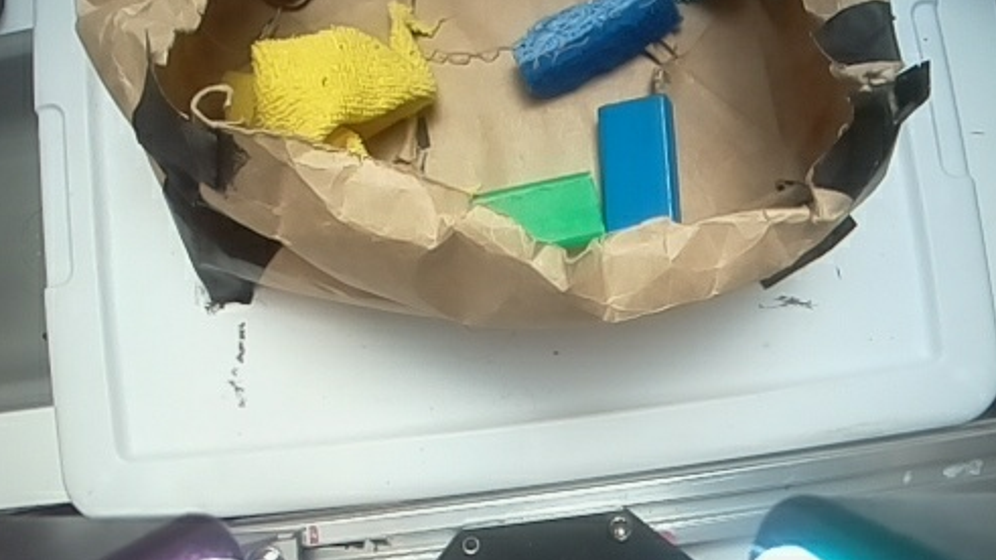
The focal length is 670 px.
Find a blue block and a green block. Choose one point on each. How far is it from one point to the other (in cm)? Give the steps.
Blue block: at (637, 128), depth ≈ 27.3 cm
Green block: at (556, 210), depth ≈ 27.7 cm
Offset across the image ≈ 4.7 cm
Depth offset = 27.7 - 27.3 = 0.4 cm
Total distance = sqrt(offset across the image^2 + depth offset^2) = sqrt(4.7^2 + 0.4^2) = 4.7 cm
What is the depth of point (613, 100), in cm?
29.2
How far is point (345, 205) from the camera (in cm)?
16.9
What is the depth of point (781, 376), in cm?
27.1
